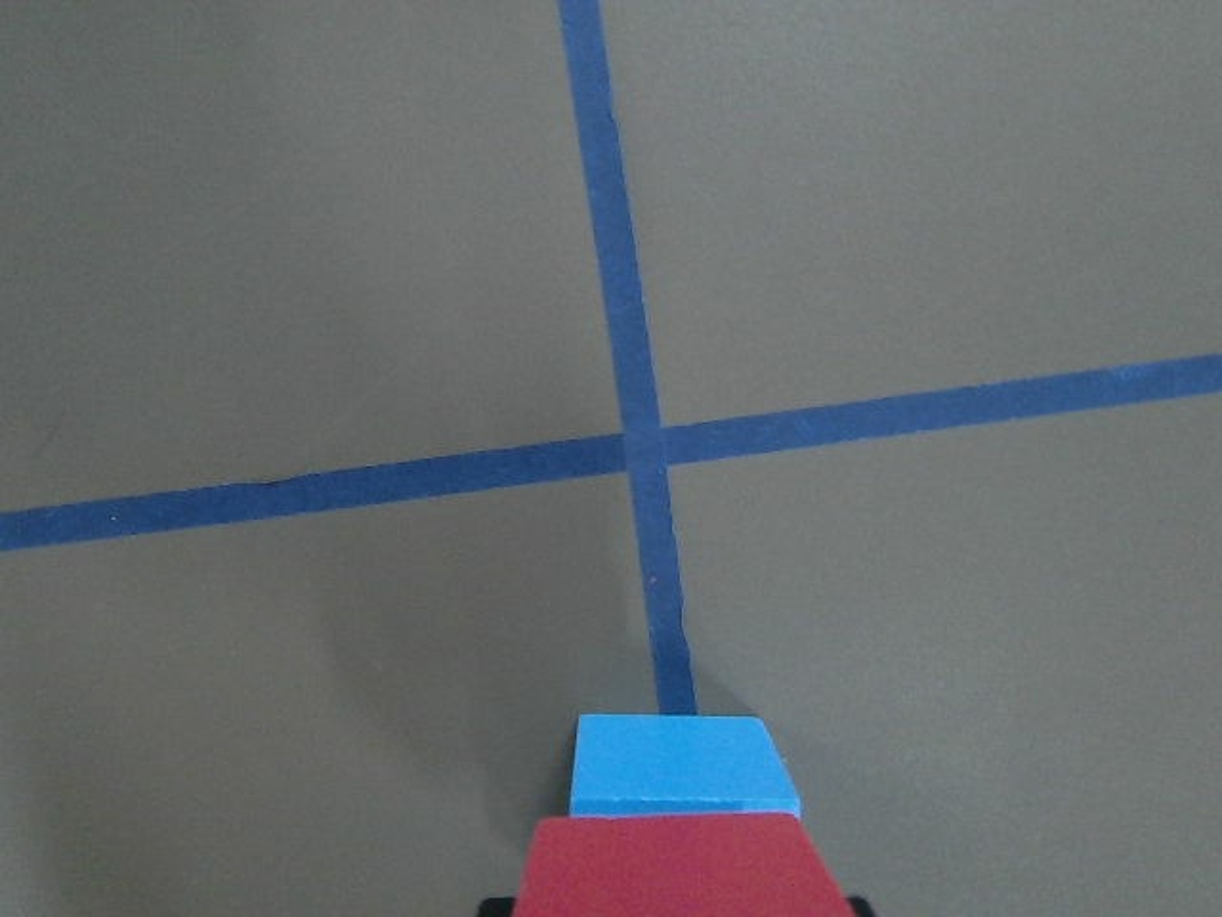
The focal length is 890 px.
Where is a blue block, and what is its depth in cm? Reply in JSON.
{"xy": [739, 765], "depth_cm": 20.0}
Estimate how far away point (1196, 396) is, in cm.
22.6
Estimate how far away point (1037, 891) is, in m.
0.23
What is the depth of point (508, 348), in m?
0.22
